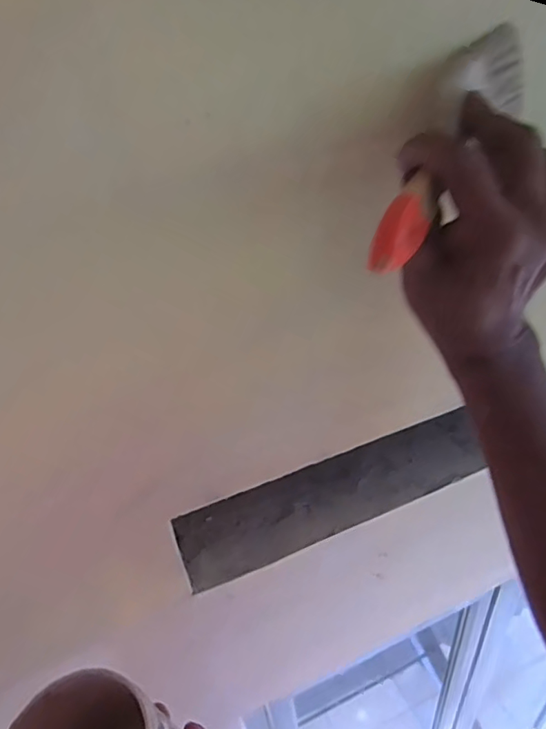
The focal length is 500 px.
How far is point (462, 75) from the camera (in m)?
0.272
